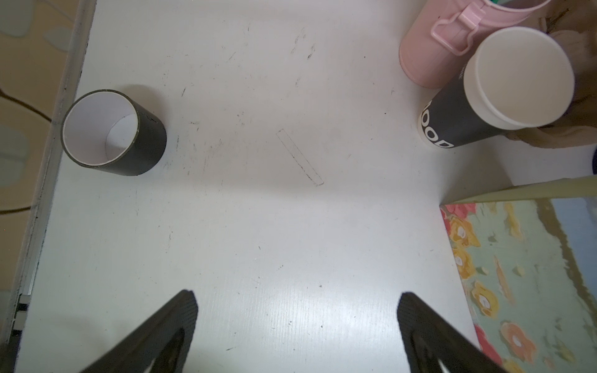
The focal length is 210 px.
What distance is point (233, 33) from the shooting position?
30.1 cm

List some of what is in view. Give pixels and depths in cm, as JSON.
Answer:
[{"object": "pink cup", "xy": [420, 54], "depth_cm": 26.3}, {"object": "lettered cup", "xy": [459, 123], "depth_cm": 21.9}]

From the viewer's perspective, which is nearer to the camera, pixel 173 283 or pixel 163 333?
pixel 163 333

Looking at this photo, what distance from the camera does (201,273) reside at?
26.2 centimetres

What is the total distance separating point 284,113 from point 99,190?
10.30 inches

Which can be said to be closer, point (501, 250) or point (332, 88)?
point (501, 250)

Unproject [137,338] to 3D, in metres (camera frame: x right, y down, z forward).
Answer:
(-0.051, 0.045, 0.066)

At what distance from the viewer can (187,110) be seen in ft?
0.940

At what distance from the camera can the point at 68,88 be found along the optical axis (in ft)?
1.098

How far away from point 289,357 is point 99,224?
287 mm

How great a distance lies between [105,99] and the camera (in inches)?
9.69

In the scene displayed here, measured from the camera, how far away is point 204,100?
28.9 centimetres

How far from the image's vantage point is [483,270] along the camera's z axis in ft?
0.757

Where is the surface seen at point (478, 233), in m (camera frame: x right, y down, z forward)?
(0.198, 0.048, 0.227)

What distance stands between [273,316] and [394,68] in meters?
0.356

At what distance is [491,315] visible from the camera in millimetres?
234

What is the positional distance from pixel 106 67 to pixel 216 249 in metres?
0.286
